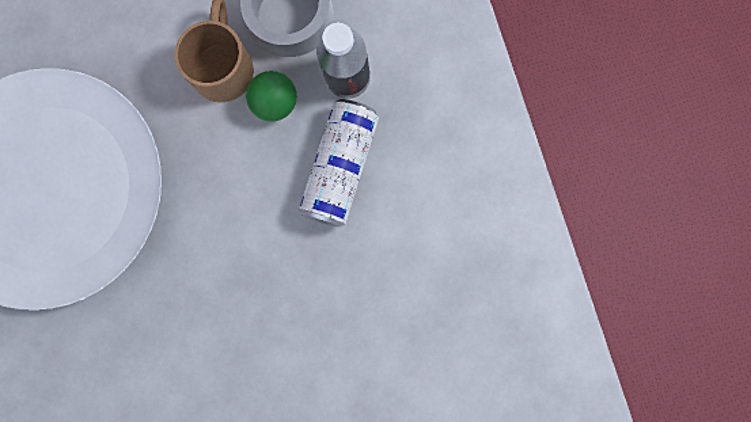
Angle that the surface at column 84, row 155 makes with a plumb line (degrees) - 90 degrees
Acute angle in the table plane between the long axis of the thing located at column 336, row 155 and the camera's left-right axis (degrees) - 73 degrees
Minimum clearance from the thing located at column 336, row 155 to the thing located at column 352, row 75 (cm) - 1.0 centimetres
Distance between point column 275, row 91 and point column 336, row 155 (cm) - 9.7 centimetres
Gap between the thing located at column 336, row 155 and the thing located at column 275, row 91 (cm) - 4.1 centimetres
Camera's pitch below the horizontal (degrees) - 83 degrees
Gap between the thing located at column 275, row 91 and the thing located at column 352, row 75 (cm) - 3.4 centimetres
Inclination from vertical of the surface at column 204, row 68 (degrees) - 90 degrees
